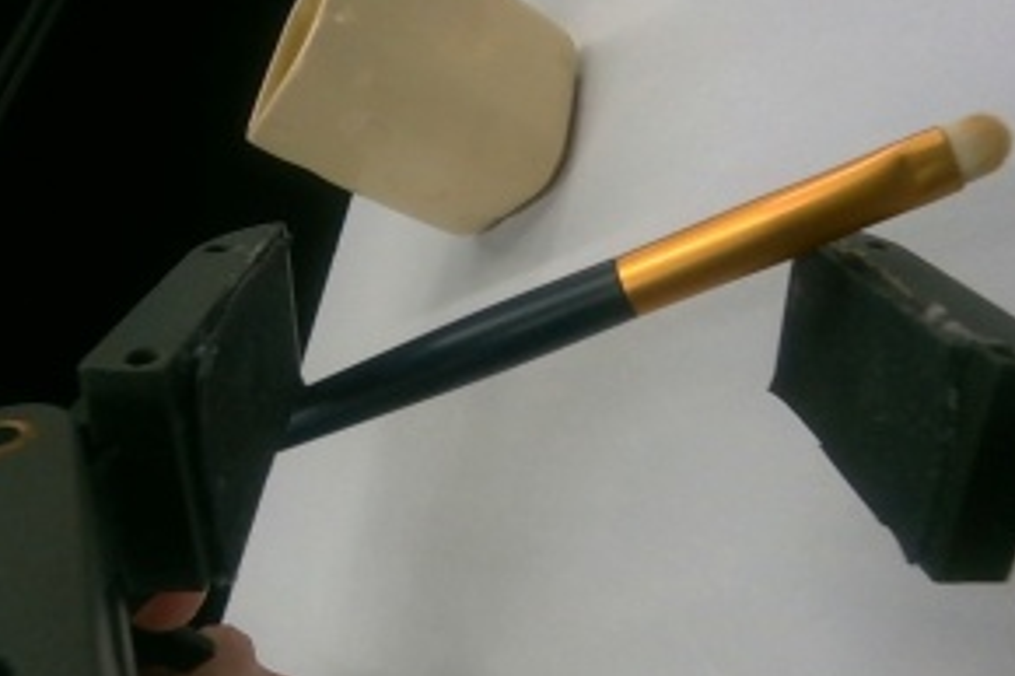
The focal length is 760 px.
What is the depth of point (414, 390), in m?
0.12
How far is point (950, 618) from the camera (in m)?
0.13
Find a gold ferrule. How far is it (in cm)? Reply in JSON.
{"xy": [897, 180], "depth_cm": 8.2}
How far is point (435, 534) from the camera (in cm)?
28.7
